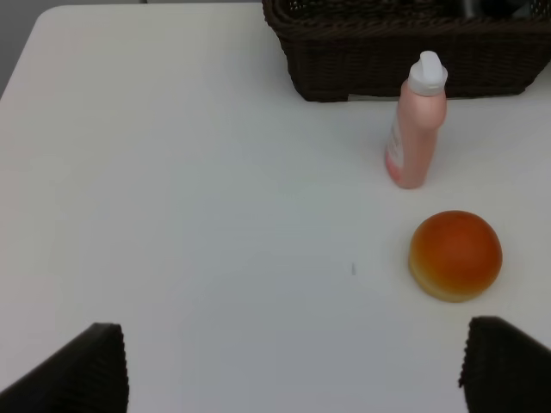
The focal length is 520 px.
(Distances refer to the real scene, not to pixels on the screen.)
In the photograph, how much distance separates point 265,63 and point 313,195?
0.19 m

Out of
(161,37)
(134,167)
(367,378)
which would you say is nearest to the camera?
(367,378)

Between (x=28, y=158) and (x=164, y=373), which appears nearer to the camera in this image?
(x=164, y=373)

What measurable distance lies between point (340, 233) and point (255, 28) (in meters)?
0.29

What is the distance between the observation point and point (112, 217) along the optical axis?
1.523ft

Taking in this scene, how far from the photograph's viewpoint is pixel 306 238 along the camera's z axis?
0.45 m

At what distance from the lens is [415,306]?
1.349 ft

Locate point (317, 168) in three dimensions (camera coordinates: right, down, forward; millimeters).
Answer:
(40, -34, 493)

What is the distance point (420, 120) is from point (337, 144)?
113 mm

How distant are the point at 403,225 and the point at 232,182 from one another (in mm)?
159

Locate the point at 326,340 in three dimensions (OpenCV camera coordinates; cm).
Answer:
(3.9, 10.3, 39.7)

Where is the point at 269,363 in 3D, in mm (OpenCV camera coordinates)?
(-4, 118, 387)

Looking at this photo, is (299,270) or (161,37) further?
(161,37)

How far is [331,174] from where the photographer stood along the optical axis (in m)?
0.49

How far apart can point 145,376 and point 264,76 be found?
0.33 meters

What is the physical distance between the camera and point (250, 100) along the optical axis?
546 mm

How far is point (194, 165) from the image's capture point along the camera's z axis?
19.56 inches

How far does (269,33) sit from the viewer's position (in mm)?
609

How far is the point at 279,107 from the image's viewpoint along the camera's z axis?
1.772ft

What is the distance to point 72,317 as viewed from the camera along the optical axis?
41.0cm

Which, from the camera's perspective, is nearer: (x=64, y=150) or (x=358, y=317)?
(x=358, y=317)

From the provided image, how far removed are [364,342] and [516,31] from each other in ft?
0.93

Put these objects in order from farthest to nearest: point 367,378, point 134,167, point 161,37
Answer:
point 161,37 → point 134,167 → point 367,378
